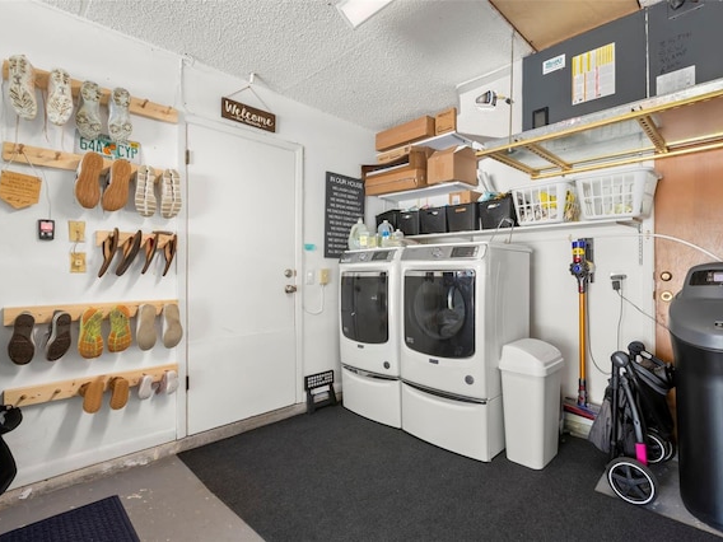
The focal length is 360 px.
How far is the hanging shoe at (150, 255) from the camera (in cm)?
218.8
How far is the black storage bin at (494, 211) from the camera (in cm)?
259.4
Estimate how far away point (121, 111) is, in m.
2.049
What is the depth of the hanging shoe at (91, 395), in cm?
197.8
